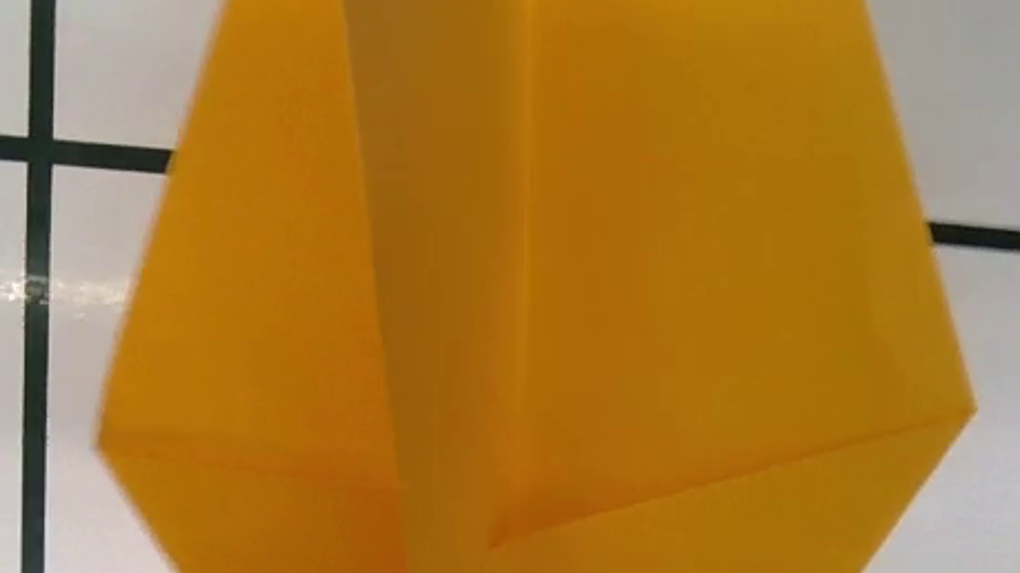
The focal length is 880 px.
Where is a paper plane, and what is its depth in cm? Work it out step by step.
Location: (587, 280)
Opposite edges: (146, 257), (958, 354)
Span in the image = sqrt((958 - 146)^2 + (354 - 257)^2) = 818 px
True span ≈ 13.7 cm
Depth = focal length * true span / span in the image = 880 * 13.7 / 818 = 14.7 cm
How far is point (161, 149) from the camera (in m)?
0.141
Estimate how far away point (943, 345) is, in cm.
14.8
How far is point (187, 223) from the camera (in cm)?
14.3
